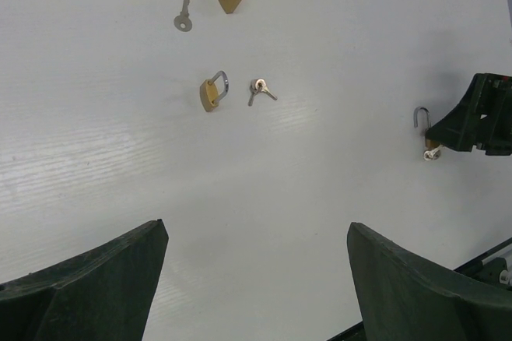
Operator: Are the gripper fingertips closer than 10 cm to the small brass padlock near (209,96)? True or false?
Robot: false
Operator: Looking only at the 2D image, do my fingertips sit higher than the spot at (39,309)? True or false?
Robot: True.
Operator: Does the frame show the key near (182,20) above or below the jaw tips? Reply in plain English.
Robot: In the frame, the key near (182,20) is above the jaw tips.
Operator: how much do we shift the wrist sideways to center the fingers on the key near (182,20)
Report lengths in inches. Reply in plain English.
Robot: The left/right displacement of the key near (182,20) relative to the tool tip is 3.7 in left.
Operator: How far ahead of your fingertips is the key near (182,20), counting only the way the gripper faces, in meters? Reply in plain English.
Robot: The forward offset of the key near (182,20) from the gripper's fingertips along the gripper's axis is 0.300 m.
